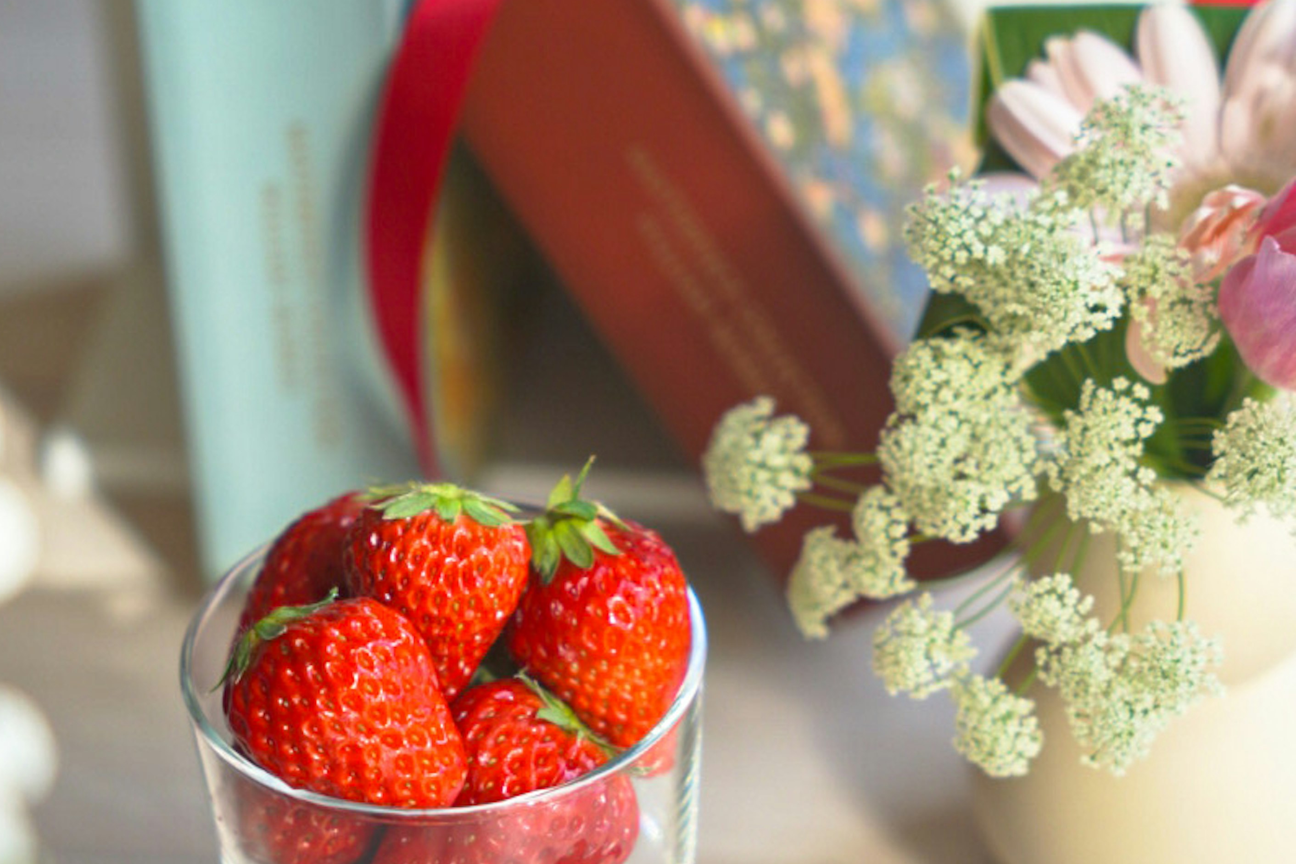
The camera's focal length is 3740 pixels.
Which is closer to the camera if you compare the red strawberry at x=603, y=616 and the teal book at x=289, y=138? -> red strawberry
Which is closer to the camera if you compare the surface at x=650, y=18 and the surface at x=1098, y=689? -> surface at x=1098, y=689
Looking at this photo, what's the depth of the red book at x=729, y=120, in centimetres? Number only. -> 63.9
How far into the scene is the surface at x=81, y=780, counting from the camera, in centimetres? Number only. -> 67.4
How far is the surface at x=248, y=21 from where the picture was taken, in centimetres? Number only. -> 64.2
